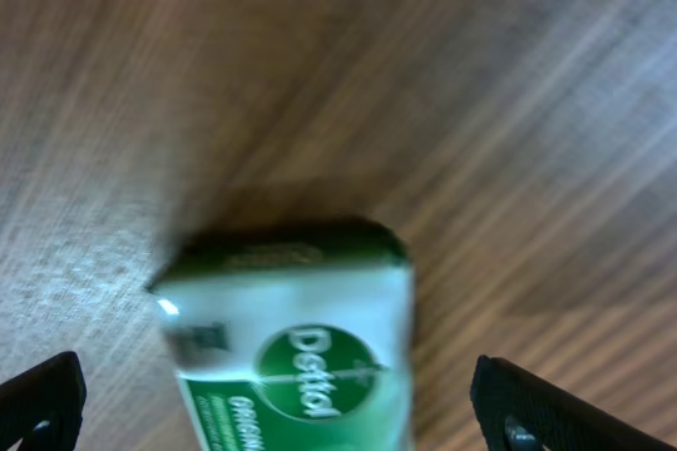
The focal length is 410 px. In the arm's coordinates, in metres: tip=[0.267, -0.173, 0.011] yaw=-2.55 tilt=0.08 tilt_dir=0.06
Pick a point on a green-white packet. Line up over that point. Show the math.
Green-white packet: at (285, 301)
Where the gripper would land: (287, 373)
Gap right in the picture ~ 0.000 m
Gap up in the picture ~ 0.021 m
Picture right, in the arm's axes = (cos(yaw), sin(yaw)) = (cos(-2.55), sin(-2.55)) = (-0.830, -0.558)
Picture up, in the arm's axes = (-sin(yaw), cos(yaw)) = (0.558, -0.830)
Move = gap right * picture right + gap up * picture up = 0.000 * (-0.830, -0.558) + 0.021 * (0.558, -0.830) = (0.012, -0.017) m
New position = tip + move = (0.267, -0.173) + (0.012, -0.017) = (0.279, -0.190) m
Length of the move = sqrt(0.012**2 + (-0.017)**2) = 0.021 m
Lined up before moving (within 0.02 m)? 0.021 >= 0.02, so no
